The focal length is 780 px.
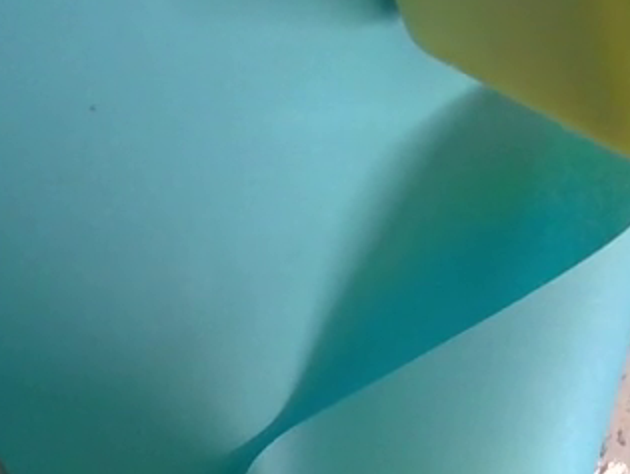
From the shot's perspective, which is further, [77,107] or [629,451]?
[629,451]

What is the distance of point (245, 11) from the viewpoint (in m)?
0.086

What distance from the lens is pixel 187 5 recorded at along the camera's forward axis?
0.272 ft

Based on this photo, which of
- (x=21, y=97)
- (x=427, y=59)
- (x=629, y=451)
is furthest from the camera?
(x=629, y=451)

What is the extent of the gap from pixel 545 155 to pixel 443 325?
27mm

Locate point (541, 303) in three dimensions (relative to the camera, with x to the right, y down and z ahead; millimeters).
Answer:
(31, 9, 112)

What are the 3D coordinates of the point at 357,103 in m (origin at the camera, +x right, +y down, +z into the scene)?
(0.005, -0.016, 0.094)

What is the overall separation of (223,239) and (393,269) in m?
0.024

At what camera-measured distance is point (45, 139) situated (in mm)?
77

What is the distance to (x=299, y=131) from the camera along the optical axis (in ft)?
0.299

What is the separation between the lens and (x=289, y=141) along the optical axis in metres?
0.091

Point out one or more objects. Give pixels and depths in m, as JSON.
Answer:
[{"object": "paper", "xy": [105, 145], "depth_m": 0.080}]

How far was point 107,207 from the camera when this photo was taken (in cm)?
8.1

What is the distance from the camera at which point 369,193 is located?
0.318 feet

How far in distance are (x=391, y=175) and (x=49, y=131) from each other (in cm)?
4.2

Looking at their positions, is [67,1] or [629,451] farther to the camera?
[629,451]

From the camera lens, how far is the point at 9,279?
0.077m

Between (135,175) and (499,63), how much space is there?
38mm
